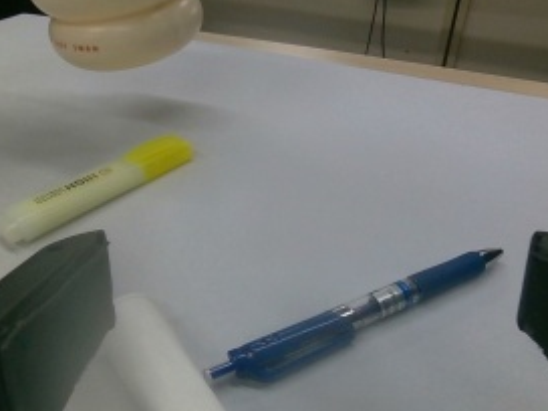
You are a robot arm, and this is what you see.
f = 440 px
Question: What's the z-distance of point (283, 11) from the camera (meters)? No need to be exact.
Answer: 1.59 m or so.

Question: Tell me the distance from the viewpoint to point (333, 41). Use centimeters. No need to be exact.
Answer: About 156 cm.

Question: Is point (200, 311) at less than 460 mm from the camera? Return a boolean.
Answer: true

